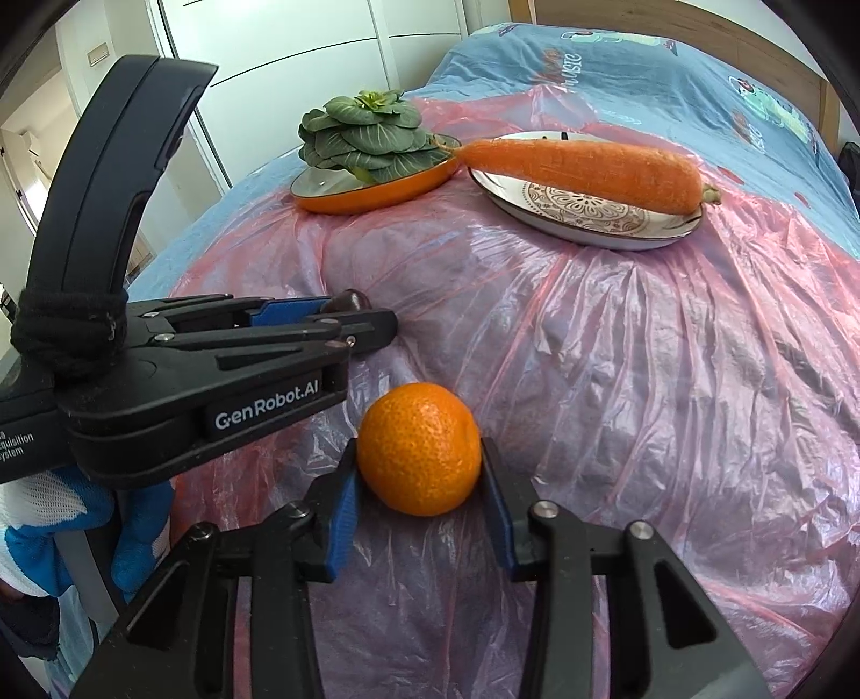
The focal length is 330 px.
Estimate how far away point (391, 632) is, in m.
0.08
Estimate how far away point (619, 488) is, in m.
0.09
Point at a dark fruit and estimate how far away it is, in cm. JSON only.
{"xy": [348, 299], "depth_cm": 15.5}
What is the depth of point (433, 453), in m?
0.09
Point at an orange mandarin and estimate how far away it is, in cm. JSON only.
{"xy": [420, 448], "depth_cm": 9.4}
